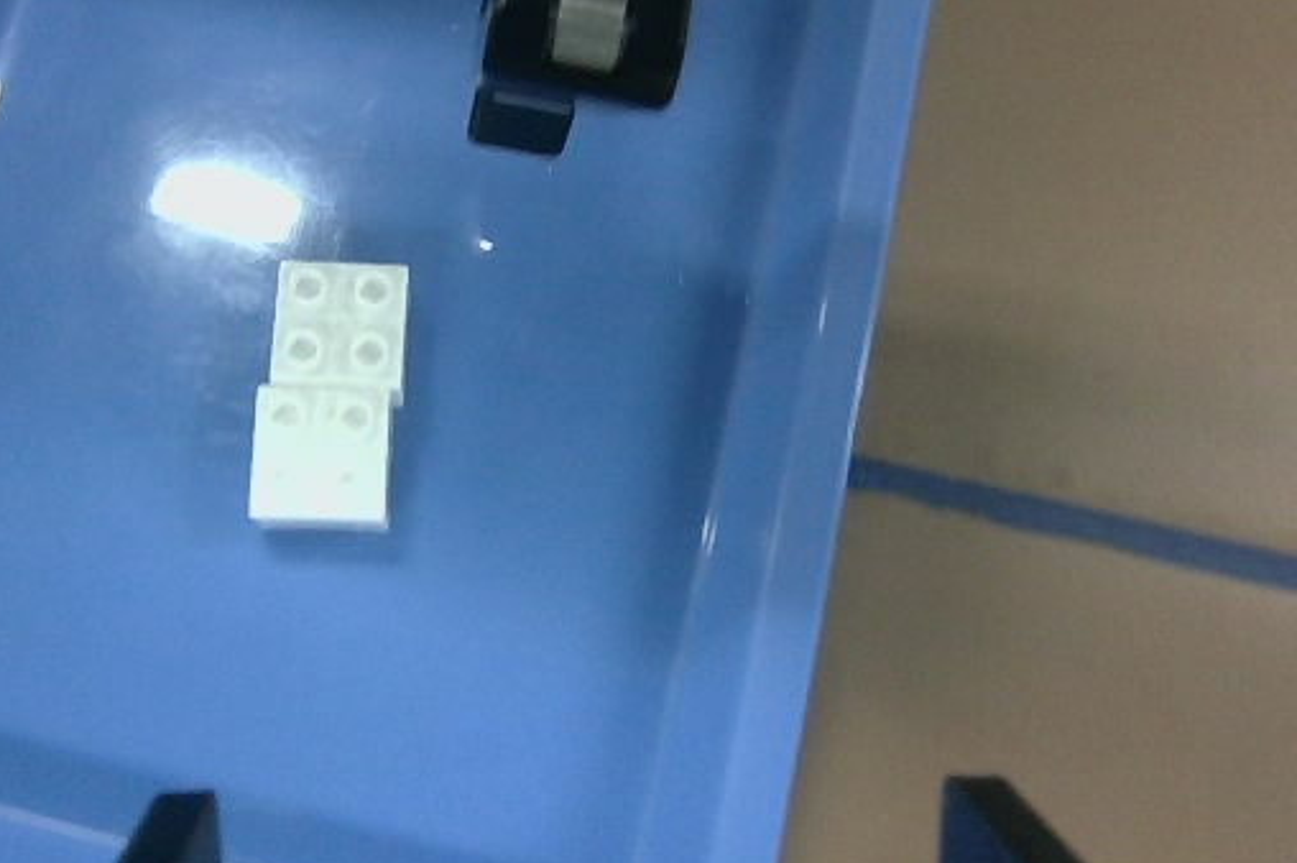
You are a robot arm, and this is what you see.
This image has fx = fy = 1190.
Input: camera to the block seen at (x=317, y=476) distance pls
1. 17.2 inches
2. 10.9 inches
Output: 2
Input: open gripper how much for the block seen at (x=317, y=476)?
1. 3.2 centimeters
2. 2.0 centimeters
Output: 1
